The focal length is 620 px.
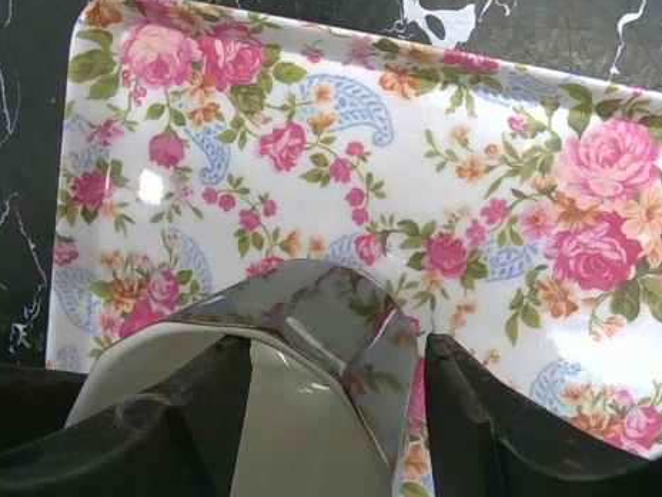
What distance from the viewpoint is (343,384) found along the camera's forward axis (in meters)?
0.132

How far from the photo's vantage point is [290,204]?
0.249 metres

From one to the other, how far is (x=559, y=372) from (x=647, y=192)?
7.5 centimetres

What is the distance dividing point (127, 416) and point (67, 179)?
0.624ft

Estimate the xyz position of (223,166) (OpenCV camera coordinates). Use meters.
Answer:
(-0.043, -0.033, 0.254)

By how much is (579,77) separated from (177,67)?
152 mm

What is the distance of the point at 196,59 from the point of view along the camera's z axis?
0.818ft

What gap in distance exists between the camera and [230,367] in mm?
125

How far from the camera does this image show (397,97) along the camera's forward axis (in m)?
0.232

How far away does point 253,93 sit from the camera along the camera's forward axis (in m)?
0.246

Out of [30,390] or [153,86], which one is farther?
[153,86]

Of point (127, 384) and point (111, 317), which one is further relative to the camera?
point (111, 317)

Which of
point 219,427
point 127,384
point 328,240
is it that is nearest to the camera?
point 219,427

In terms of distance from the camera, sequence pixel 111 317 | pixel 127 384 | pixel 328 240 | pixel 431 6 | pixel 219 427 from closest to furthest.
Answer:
pixel 219 427 < pixel 127 384 < pixel 431 6 < pixel 328 240 < pixel 111 317

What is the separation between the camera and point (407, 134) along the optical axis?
233mm

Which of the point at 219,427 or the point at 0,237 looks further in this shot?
the point at 0,237

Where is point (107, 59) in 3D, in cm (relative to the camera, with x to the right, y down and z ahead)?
(-8.9, -7.6, 25.6)

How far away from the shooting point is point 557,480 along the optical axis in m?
0.055

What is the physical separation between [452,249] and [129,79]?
0.484 feet

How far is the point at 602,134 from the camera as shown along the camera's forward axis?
0.708 feet

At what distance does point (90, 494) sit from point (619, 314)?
210 millimetres

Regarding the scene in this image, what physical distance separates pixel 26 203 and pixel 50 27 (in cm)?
7.7

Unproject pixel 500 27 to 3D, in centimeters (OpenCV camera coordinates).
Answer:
(6.1, -7.9, 22.1)
